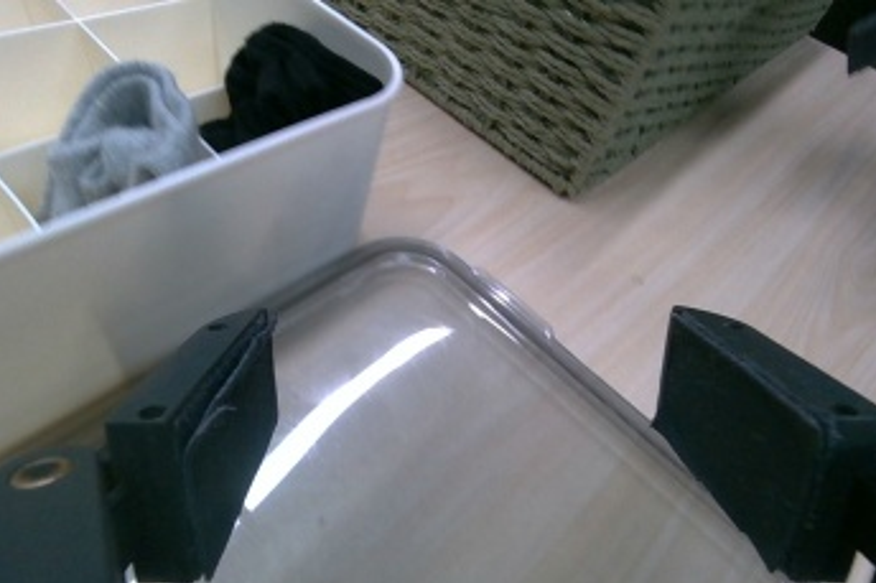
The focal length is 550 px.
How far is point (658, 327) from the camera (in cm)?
23.8
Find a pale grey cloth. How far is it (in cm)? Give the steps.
Location: (128, 141)
Edge pixels: (50, 154), (187, 100)
Apparent span = sqrt((187 - 50)^2 + (154 - 100)^2) = 147 px
Actual span ≈ 3.9 cm
Depth = focal length * actual span / apparent span = 550 * 3.9 / 147 = 14.6 cm
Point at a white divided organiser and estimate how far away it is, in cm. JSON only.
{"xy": [31, 311], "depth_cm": 12.9}
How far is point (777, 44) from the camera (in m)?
0.401
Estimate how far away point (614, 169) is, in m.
0.292
